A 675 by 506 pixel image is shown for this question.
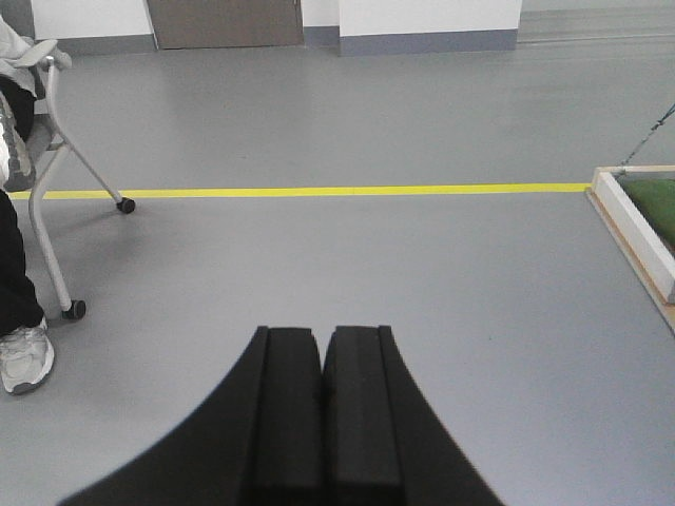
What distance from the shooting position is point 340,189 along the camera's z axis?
1846mm

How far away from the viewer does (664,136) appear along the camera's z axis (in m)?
2.013

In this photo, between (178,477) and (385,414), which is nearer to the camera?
(178,477)

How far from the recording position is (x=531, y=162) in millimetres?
1903

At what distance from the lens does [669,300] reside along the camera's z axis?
1284 millimetres

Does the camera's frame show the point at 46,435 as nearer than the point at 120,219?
Yes

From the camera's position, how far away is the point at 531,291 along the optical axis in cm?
137.1

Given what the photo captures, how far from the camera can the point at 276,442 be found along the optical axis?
99 millimetres

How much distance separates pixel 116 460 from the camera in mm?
1060

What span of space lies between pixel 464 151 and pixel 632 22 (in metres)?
1.764

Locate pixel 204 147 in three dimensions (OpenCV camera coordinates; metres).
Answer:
(-0.506, -0.347, 2.190)

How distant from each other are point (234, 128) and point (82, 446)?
1.530 metres

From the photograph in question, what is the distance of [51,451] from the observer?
109.5 centimetres

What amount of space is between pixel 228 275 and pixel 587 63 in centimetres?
216.9

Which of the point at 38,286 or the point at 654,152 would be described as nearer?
the point at 38,286

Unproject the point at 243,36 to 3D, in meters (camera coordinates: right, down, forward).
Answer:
(-0.507, -1.202, 3.253)

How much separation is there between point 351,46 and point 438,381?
2.290m

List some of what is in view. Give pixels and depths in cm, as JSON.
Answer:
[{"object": "wheeled chair", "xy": [38, 217], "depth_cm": 129.2}]
